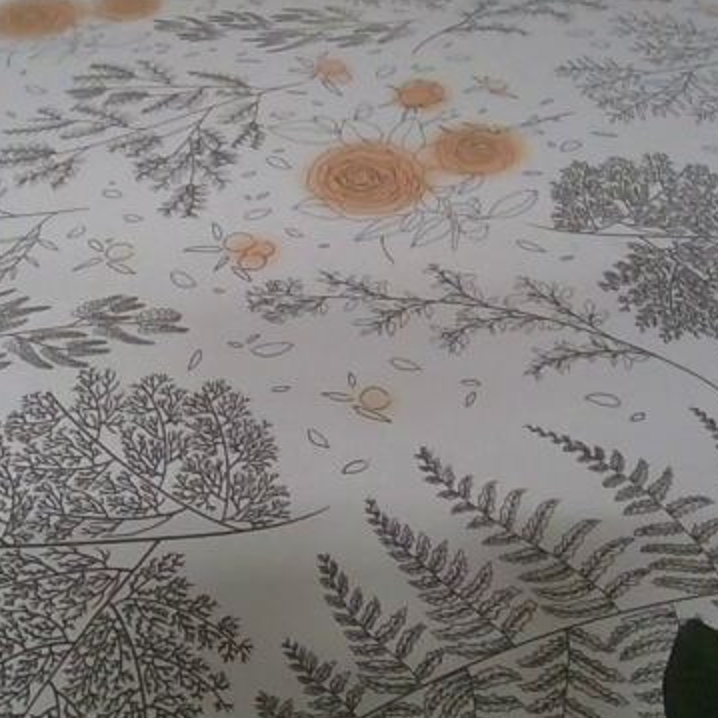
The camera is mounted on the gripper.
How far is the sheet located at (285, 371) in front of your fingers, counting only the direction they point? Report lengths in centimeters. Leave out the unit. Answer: 12.2
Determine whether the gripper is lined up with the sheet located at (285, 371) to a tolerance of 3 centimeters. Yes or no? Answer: yes
